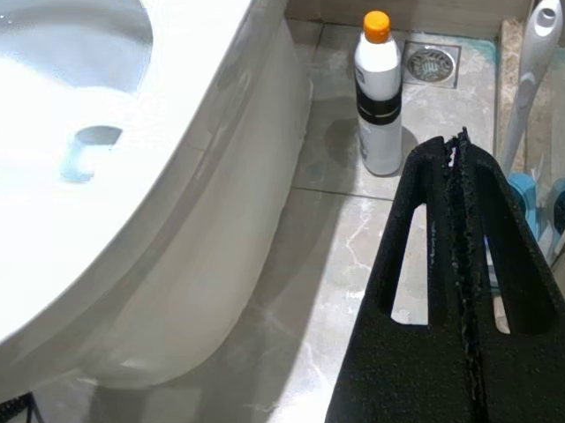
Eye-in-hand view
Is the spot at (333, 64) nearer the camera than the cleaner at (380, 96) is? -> no
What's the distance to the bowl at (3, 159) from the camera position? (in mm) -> roughly 669 mm
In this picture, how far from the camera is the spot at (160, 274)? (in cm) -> roughly 63.1 cm
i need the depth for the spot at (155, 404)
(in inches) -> roughly 30.6 in
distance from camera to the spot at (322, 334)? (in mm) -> roughly 777 mm
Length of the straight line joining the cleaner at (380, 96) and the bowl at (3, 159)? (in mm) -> roughly 432 mm
